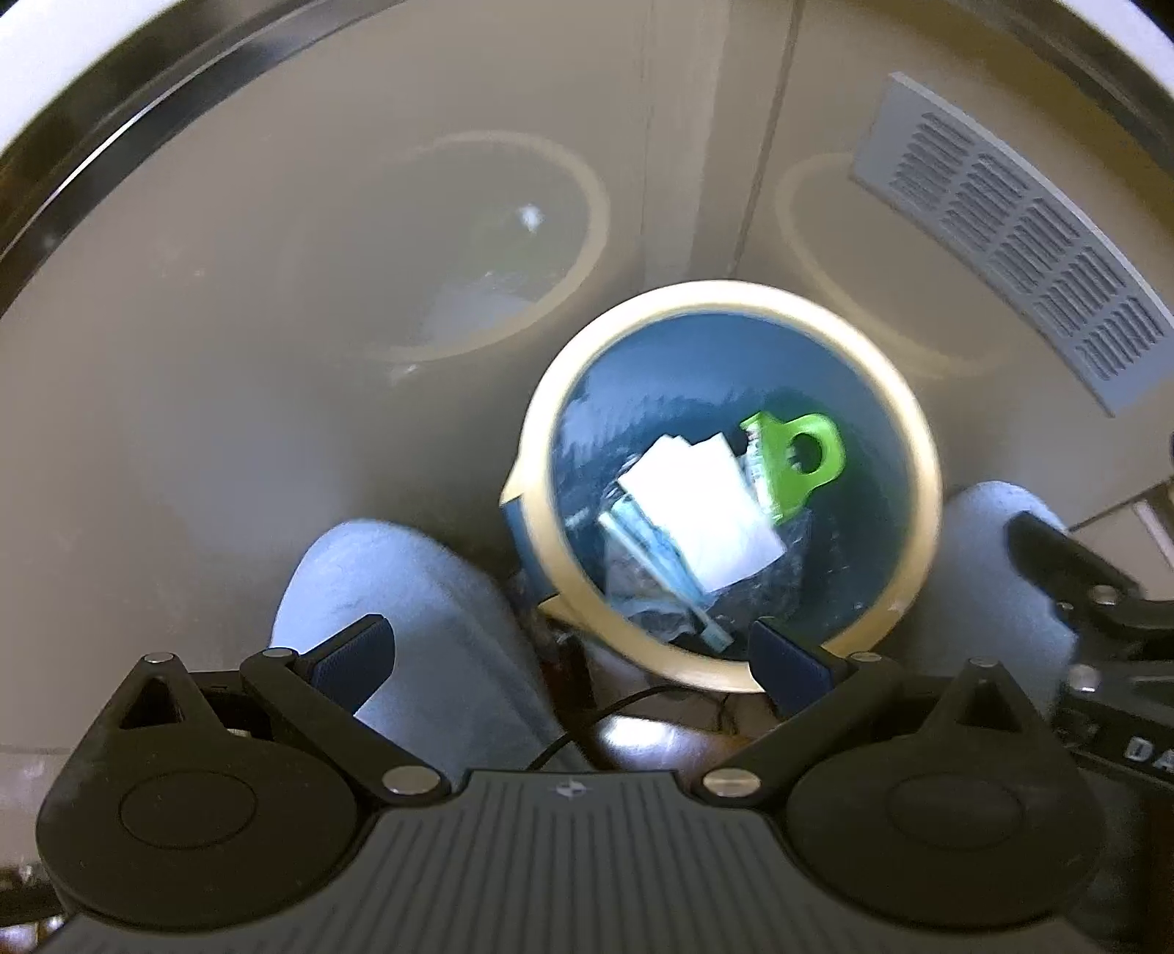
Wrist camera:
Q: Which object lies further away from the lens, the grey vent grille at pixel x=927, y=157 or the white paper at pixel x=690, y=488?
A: The white paper.
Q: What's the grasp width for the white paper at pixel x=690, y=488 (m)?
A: ~0.089 meters.
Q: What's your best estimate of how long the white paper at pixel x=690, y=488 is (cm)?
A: ~16.1 centimeters.
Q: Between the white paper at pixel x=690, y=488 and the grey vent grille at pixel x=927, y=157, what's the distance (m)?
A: ~0.360 meters.
